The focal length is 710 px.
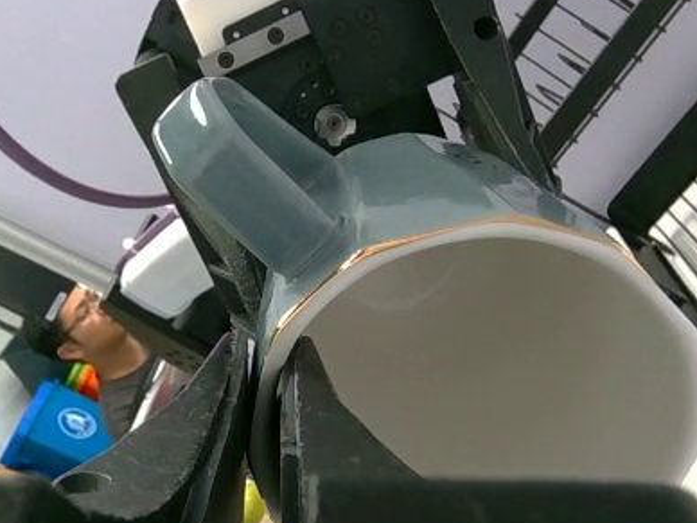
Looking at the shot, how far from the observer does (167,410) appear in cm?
9.6

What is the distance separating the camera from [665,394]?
142mm

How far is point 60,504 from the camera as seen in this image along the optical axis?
1.39 inches

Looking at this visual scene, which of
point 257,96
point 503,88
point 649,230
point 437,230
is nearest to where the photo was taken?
point 437,230

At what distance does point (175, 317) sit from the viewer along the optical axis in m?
0.582

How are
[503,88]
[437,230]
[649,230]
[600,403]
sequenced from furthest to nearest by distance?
[649,230]
[503,88]
[600,403]
[437,230]

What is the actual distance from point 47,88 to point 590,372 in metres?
0.766

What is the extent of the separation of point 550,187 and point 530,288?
0.169 ft

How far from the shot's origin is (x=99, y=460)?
3.00 inches

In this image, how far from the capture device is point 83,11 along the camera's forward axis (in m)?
0.728

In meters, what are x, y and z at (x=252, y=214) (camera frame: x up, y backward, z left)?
(0.008, -0.126, 0.017)

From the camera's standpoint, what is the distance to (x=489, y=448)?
0.170 metres

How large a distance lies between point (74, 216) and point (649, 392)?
0.828m

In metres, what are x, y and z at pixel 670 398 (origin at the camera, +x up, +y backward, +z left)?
(-0.027, -0.142, -0.063)

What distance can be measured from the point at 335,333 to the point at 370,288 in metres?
0.014

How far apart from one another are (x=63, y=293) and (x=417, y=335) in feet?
2.965

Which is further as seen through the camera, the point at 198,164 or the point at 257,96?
the point at 257,96

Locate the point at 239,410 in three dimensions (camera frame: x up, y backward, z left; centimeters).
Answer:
(-2.1, -9.6, 1.5)

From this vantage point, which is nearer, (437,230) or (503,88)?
(437,230)

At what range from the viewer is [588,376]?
156 millimetres

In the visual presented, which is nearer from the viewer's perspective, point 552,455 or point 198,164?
point 198,164

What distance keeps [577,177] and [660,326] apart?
61.5cm

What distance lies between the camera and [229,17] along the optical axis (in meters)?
0.258
